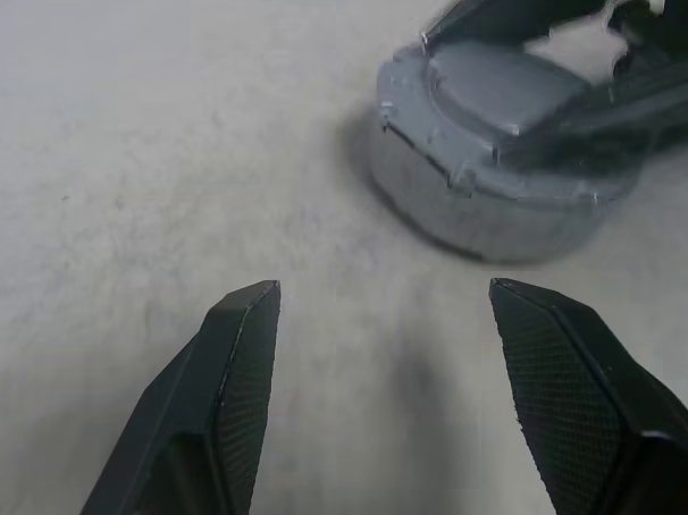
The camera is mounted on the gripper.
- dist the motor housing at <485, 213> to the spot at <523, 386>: 2.3 inches
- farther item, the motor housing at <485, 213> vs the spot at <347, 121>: the spot at <347, 121>
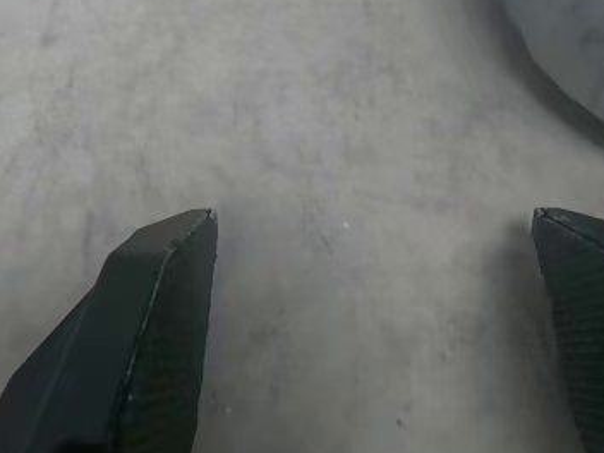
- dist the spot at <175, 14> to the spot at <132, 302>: 2.9 inches
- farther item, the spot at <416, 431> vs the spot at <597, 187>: the spot at <597, 187>
